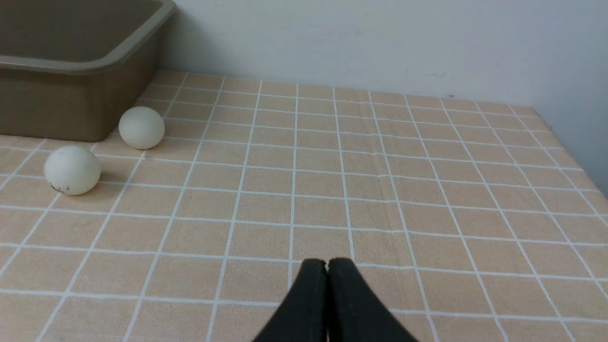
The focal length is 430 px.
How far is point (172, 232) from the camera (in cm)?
33.0
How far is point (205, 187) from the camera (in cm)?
37.7
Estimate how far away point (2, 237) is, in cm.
31.0
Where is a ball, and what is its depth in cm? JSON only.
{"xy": [72, 166], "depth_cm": 33.4}
